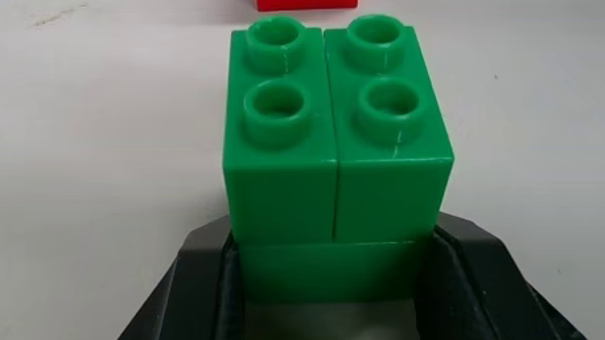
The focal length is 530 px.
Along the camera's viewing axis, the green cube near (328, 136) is 7.7 cm out.
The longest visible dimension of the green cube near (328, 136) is 4.8 cm.
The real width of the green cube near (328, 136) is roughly 3.3 cm.
